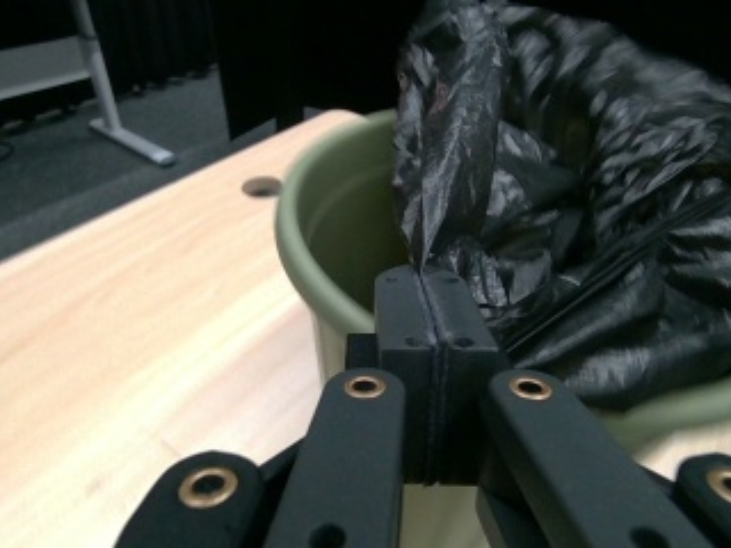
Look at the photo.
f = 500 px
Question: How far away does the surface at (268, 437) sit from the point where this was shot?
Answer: about 33.9cm

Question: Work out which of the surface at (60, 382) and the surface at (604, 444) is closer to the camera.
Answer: the surface at (604, 444)

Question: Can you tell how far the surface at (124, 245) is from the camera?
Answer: about 48.6cm

